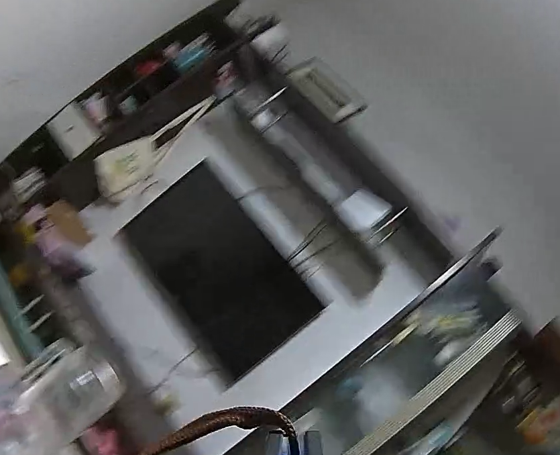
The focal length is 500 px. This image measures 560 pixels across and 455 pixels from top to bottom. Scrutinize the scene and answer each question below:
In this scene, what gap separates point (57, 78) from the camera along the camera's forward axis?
2.341 m

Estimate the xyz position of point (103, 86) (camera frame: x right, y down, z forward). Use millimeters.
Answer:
(-964, -811, 2579)

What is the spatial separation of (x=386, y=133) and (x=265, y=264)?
0.926 m

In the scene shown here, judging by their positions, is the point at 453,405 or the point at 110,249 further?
the point at 110,249

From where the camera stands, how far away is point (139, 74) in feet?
8.543

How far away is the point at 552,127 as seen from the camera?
7.316 ft

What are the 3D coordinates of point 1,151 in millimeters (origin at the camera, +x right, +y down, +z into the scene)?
(-1503, -474, 2401)

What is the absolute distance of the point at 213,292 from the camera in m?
2.458

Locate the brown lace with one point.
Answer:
(225, 421)

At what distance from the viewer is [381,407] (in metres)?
1.979

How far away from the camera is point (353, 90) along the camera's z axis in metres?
2.613

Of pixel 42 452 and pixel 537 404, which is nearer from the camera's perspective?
pixel 42 452

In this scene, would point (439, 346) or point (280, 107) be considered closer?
point (439, 346)

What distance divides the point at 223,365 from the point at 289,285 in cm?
50.7

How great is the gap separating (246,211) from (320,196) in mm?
398

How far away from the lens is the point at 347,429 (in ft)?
6.373

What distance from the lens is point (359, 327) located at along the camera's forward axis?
2373mm

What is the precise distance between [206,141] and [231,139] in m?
0.138
